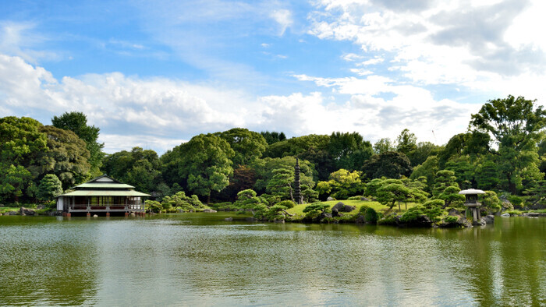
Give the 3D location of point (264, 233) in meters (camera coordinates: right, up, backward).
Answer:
(-0.53, -4.74, -23.83)

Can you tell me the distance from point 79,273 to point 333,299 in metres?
8.01

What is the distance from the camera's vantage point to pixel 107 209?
42688 millimetres

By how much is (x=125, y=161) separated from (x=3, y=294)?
5651 cm

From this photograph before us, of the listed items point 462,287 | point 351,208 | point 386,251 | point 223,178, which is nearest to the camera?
point 462,287

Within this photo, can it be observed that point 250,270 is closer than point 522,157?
Yes

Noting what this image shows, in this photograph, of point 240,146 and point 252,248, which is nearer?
point 252,248

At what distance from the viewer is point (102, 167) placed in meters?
70.9

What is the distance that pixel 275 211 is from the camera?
107ft

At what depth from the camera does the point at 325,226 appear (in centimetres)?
2823

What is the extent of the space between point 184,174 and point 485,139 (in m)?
38.6

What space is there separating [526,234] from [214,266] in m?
17.5

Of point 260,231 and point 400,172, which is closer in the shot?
point 260,231

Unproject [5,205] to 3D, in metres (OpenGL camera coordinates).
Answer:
(-31.75, -6.15, -47.66)

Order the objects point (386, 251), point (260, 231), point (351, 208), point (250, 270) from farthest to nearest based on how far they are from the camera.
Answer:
point (351, 208) → point (260, 231) → point (386, 251) → point (250, 270)

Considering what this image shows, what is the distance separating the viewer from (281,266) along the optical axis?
13430 millimetres

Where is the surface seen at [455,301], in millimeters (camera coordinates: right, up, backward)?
(4214, -3420, -9305)

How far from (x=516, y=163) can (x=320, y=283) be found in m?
38.6

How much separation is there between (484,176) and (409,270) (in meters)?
34.8

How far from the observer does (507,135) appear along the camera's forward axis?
4247 cm

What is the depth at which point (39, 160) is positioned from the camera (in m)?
47.7

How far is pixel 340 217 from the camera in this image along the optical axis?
3070 centimetres

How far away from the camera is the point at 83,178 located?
51688mm
